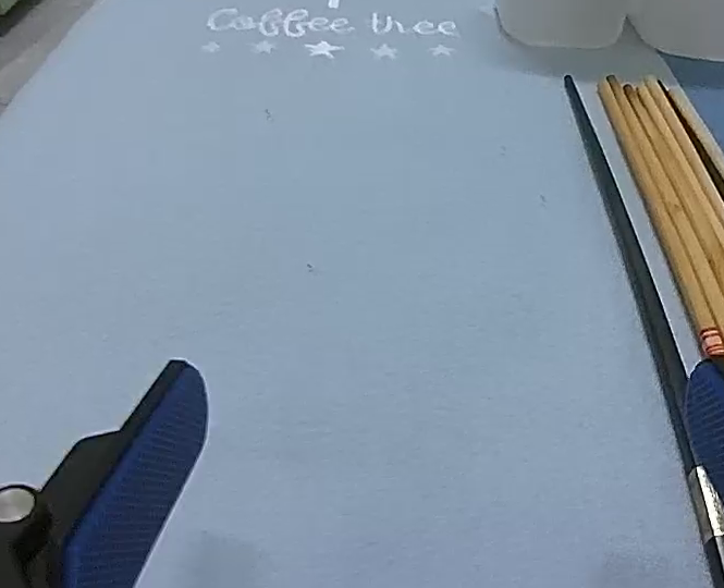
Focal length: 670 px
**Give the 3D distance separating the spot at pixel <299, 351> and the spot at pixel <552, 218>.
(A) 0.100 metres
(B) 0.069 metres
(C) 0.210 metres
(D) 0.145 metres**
A

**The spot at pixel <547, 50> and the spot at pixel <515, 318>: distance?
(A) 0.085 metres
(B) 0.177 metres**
B

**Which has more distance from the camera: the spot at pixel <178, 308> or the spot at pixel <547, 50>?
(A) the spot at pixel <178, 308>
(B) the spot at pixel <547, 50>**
B

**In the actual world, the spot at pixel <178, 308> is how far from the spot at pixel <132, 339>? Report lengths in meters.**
0.017 metres

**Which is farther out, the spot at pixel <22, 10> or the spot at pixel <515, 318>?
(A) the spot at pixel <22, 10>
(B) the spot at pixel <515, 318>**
A

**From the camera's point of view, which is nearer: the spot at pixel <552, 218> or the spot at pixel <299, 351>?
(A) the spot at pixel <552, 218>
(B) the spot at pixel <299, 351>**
B

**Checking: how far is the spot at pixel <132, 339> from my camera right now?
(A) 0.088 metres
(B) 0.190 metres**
B

